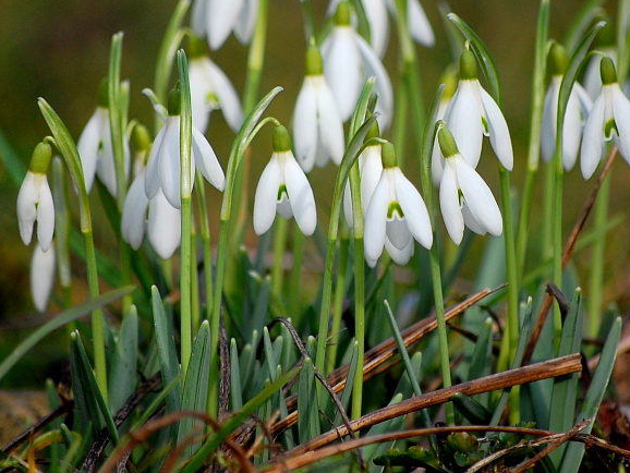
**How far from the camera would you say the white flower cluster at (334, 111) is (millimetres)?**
271 millimetres

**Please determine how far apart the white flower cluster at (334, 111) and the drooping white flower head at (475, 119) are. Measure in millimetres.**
34 millimetres

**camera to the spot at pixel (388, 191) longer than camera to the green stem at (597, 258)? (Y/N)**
N

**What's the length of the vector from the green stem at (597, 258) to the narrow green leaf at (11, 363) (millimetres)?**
157 millimetres

